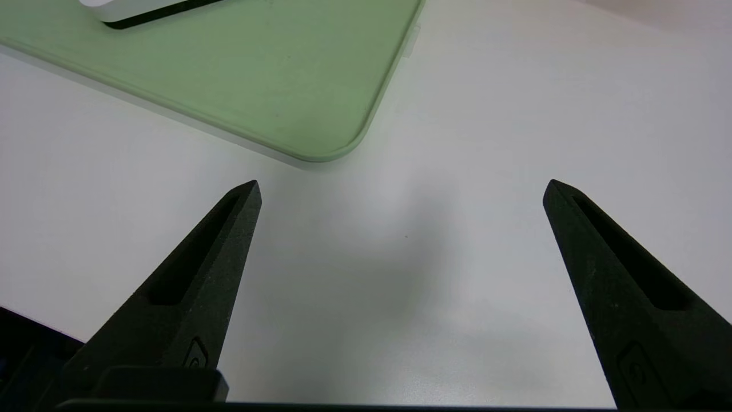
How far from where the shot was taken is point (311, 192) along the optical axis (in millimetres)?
235

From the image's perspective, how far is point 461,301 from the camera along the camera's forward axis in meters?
0.22

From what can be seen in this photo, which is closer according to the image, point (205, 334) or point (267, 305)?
point (205, 334)

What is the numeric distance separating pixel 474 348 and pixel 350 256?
0.290 feet

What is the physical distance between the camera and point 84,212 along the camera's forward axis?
0.22m

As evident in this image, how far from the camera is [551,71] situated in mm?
274

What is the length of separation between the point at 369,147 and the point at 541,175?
11.6 cm

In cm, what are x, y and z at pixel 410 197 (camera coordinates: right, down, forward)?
(2.6, -0.7, 23.7)

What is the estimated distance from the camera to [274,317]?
210 mm

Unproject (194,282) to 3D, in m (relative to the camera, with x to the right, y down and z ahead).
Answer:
(-0.038, 0.016, 0.081)

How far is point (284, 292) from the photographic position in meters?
0.21

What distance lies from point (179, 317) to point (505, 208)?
0.21 m

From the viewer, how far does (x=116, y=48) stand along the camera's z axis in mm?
257

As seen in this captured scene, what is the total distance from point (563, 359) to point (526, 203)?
95mm

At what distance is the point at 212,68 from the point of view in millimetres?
257

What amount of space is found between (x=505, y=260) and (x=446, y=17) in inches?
7.46

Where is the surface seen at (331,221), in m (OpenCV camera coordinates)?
(-0.023, 0.008, 0.230)

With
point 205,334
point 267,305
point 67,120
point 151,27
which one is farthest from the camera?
point 151,27

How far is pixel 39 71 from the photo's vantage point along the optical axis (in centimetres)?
25.1

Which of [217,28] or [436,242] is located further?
[217,28]

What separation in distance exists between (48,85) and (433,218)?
272mm

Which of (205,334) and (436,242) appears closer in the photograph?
(205,334)

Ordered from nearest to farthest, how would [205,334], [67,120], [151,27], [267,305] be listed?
1. [205,334]
2. [267,305]
3. [67,120]
4. [151,27]
